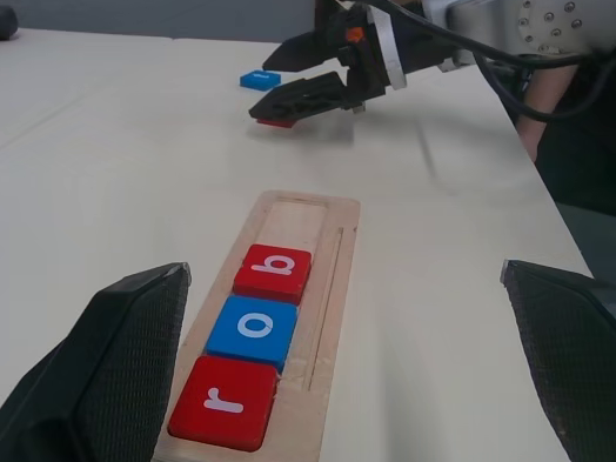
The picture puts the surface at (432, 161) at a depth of 0.316 meters.
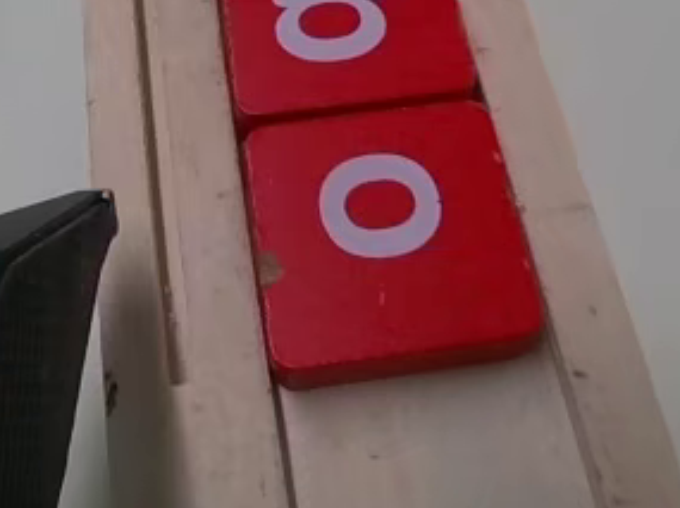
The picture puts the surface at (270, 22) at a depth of 0.122 meters.
